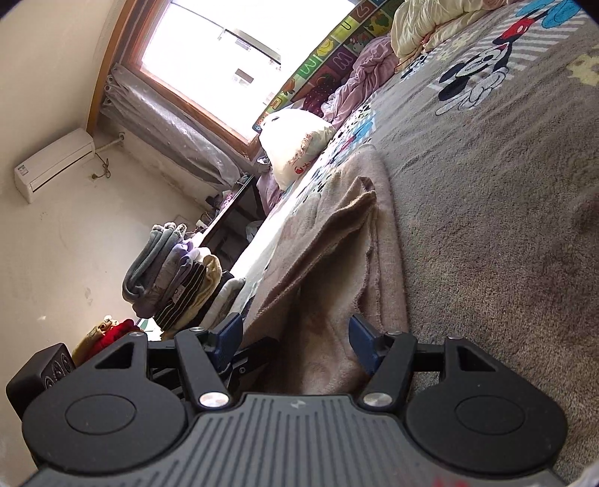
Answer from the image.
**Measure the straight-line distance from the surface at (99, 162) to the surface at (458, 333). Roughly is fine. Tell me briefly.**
2.8 m

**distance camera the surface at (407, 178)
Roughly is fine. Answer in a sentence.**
I'd say 0.3 m.

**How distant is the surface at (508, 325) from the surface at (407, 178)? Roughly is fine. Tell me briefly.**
Roughly 0.2 m in a straight line.

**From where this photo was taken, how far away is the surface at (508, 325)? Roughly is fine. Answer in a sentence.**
Its depth is about 0.1 m.

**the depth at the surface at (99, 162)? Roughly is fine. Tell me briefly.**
2.0 m, roughly.

